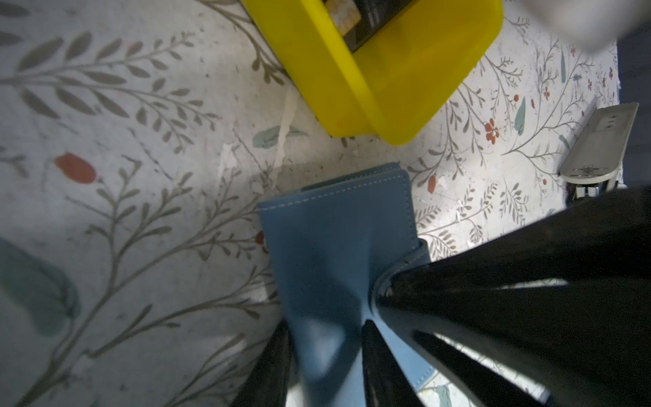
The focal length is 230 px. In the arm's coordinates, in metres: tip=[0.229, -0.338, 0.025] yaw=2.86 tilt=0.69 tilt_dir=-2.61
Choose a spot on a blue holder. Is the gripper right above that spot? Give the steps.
Blue holder: pixel (334, 229)
Where the gripper would land: (324, 332)
Offset right in the picture ≈ -0.002 m
Offset up in the picture ≈ 0.041 m
Picture right, in the arm's axes = (cos(yaw), sin(yaw)) = (cos(2.86), sin(2.86)) = (-0.961, 0.278)
Picture up, in the arm's axes = (-sin(yaw), cos(yaw)) = (-0.278, -0.961)
Move = offset right × picture right + offset up × picture up = -0.002 × (-0.961, 0.278) + 0.041 × (-0.278, -0.961) = (-0.009, -0.040) m
New position = tip + move = (0.229, -0.338) + (-0.009, -0.040) = (0.220, -0.378) m
Length of the move = √((-0.009)² + (-0.040)²) = 0.041 m
Lined up (within 0.02 m)? 0.041 ≥ 0.02, so no
